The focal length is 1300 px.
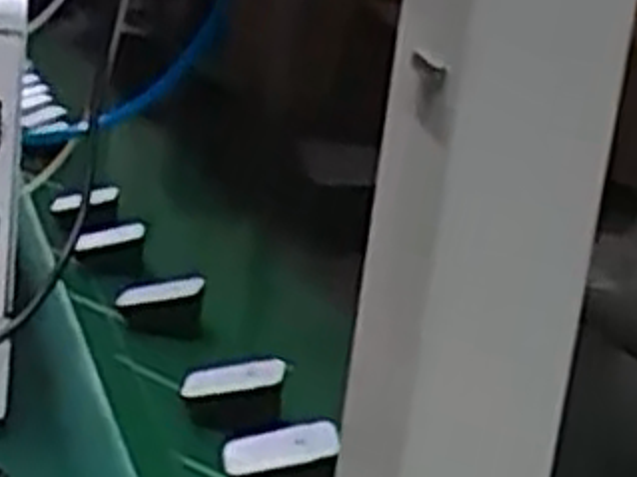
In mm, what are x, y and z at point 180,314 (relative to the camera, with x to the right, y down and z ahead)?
(-114, 63, 1068)

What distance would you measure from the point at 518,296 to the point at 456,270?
40 millimetres

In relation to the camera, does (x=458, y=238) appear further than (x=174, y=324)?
No

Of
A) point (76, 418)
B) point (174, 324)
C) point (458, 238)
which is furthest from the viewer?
point (174, 324)

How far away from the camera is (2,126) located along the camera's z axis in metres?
0.779

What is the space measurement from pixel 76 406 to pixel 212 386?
0.098 m

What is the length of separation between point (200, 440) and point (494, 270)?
0.244 meters

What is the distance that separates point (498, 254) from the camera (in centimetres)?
75.1

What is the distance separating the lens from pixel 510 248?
0.749m

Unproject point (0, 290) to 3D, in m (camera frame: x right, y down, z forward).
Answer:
(-0.196, 0.032, 0.790)

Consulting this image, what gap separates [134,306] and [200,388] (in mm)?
224

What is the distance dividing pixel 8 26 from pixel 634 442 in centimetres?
120.4

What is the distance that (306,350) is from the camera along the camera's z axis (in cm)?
206.9

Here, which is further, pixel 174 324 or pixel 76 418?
pixel 174 324

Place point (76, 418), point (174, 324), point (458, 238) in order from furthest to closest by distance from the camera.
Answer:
point (174, 324)
point (76, 418)
point (458, 238)

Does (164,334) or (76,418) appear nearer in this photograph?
(76,418)

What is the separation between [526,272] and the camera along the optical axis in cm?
75.7

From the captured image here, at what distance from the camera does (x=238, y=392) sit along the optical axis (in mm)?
893

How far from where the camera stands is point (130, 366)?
1076 mm

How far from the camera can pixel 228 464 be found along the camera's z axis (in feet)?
2.575

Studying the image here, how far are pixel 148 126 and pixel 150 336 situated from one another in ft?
4.550

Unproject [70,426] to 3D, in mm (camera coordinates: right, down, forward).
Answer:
(-165, 125, 857)

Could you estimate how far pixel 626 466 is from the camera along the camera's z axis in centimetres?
175.4
